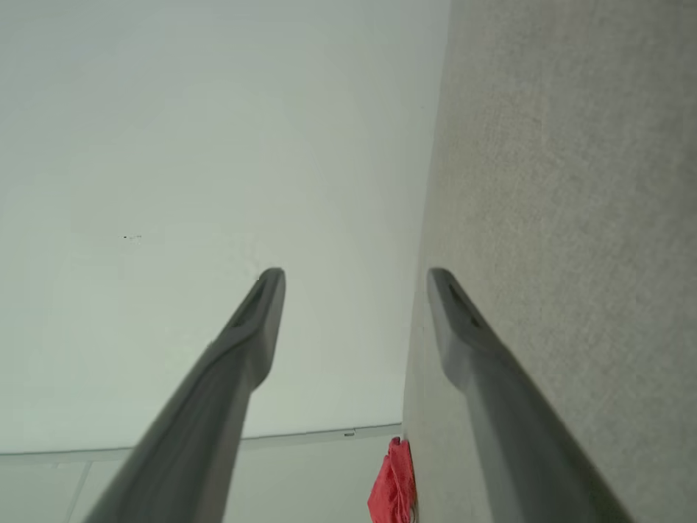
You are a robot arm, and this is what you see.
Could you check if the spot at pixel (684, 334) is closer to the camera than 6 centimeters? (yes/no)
No
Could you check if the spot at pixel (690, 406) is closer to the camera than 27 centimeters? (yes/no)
Yes
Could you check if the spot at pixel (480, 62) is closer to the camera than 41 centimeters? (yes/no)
Yes
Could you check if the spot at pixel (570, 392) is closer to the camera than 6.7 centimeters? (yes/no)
No
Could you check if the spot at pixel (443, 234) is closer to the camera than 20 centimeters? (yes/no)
No
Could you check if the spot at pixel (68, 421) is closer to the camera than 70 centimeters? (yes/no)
No
